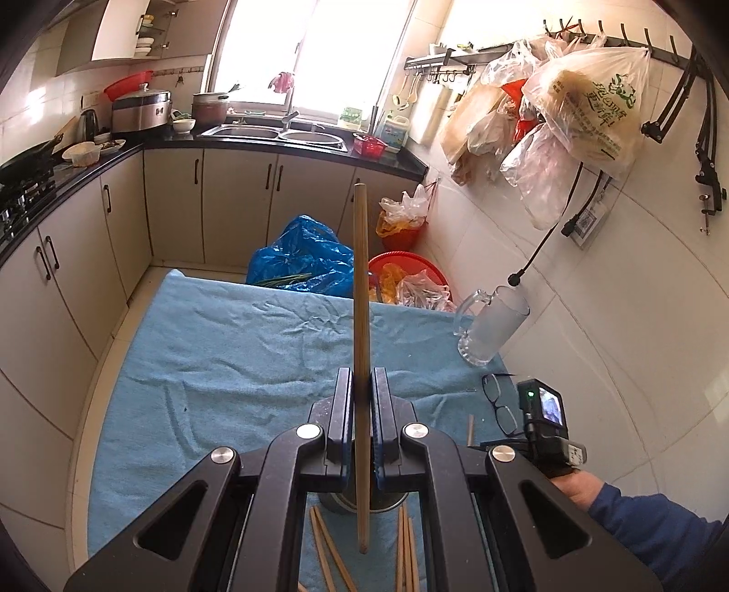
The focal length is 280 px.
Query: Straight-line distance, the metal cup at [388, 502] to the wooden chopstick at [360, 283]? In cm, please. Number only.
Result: 22.6
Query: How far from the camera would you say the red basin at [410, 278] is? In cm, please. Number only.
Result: 95.3
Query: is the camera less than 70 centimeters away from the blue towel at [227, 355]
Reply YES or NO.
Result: YES
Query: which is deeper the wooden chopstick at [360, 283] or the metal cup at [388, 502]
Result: metal cup
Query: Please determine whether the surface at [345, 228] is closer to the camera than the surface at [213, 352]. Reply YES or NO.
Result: NO
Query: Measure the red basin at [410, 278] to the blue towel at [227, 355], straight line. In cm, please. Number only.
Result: 70.0
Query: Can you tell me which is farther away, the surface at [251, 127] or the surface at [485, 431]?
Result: surface at [251, 127]
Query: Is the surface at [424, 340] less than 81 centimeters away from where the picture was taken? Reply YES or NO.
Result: YES
